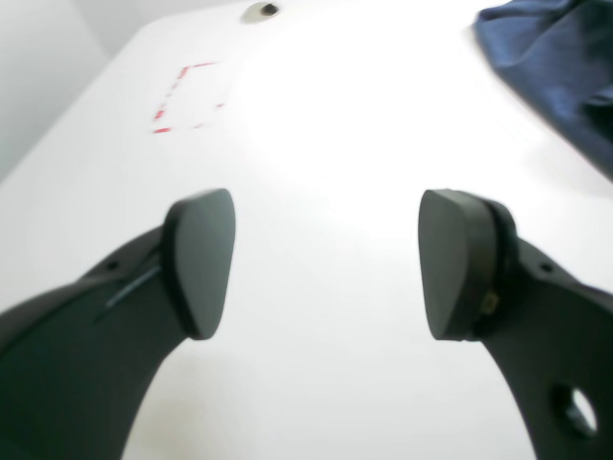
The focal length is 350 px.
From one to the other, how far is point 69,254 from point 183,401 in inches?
7.22

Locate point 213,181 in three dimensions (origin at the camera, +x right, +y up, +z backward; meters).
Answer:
(-0.081, 0.043, -0.320)

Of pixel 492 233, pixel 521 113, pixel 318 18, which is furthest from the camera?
pixel 318 18

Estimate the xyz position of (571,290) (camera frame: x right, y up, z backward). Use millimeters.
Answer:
(49, -11, -61)

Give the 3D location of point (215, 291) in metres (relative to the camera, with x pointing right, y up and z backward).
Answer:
(-0.025, -0.017, -0.101)

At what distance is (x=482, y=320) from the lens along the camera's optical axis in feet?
0.268

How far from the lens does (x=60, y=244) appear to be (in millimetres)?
319

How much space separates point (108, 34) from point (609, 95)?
34.94 inches

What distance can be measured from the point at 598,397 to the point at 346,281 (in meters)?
0.168

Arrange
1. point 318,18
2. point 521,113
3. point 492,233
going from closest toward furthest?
point 492,233, point 521,113, point 318,18

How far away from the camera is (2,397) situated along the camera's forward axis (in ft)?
0.171

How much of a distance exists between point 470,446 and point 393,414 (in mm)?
35

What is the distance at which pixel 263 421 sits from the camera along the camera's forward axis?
0.179 m

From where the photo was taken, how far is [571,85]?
0.272m

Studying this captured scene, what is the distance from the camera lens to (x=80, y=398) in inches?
2.53

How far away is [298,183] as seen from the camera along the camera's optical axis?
0.955 ft

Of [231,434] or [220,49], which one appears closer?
[231,434]

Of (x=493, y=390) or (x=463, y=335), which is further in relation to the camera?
(x=493, y=390)

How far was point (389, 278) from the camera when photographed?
21.5 cm

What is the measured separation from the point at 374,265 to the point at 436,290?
13.2 cm

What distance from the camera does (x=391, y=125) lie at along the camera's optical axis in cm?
30.9

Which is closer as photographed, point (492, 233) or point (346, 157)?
point (492, 233)

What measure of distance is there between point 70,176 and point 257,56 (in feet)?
0.869
